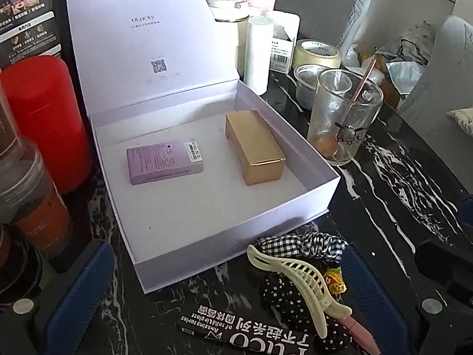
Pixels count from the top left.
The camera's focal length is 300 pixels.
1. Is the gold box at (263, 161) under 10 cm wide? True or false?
true
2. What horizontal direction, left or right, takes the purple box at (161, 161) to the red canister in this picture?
left
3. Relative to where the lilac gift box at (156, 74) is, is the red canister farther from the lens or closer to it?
closer
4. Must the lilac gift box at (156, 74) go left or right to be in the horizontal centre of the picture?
right
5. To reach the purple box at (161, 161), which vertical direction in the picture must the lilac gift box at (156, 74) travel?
down
